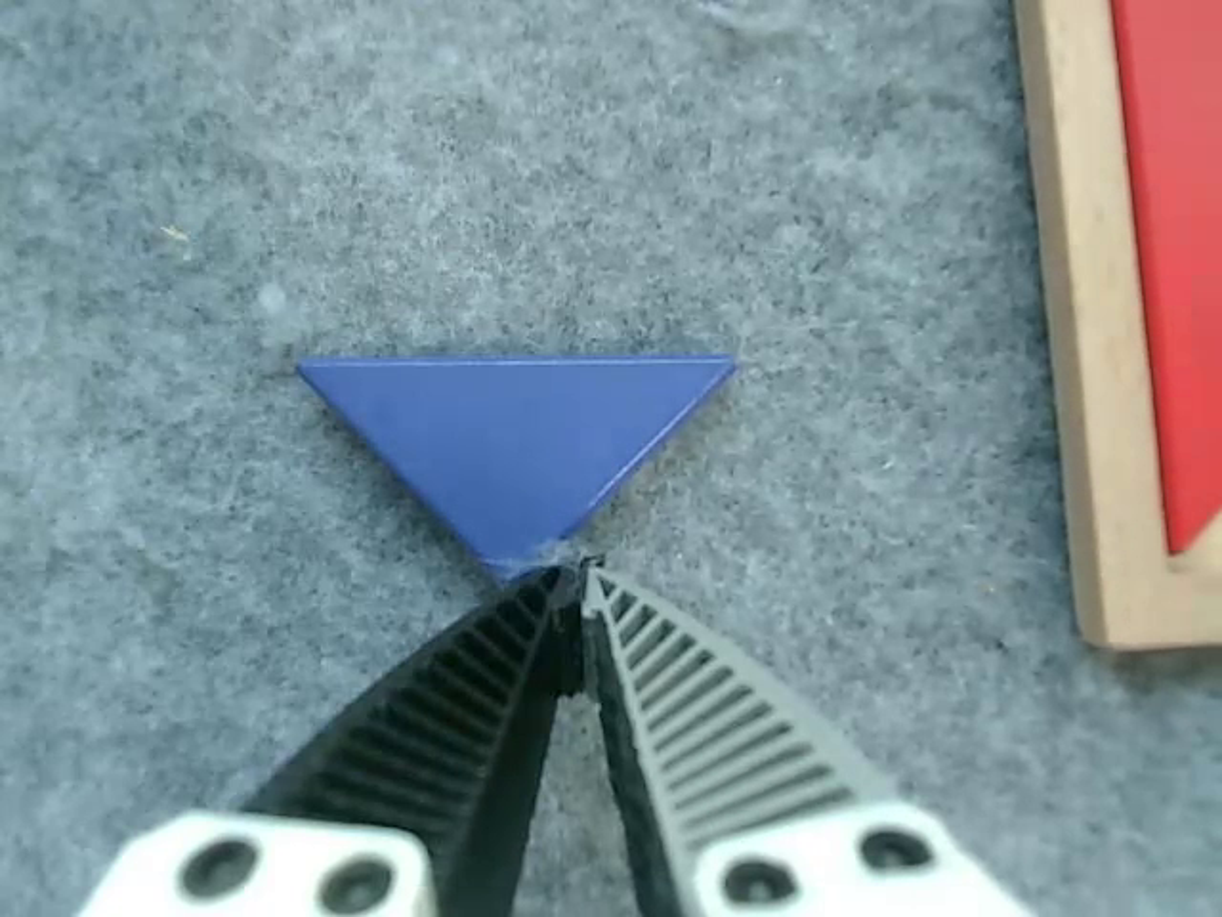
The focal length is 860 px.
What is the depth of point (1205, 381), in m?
0.115
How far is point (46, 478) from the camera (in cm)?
13.1
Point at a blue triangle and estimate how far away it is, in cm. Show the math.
Location: (514, 432)
Opposite edges: (516, 358), (518, 572)
Size in the image = sqrt((518 - 516)**2 + (572 - 358)**2) = 214 px
Real size ~ 3.0 cm
Depth = focal length * real size / size in the image = 860 * 3.0 / 214 = 12.1 cm
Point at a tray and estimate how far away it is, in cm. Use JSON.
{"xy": [1068, 384], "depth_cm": 11.9}
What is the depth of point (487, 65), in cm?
13.0
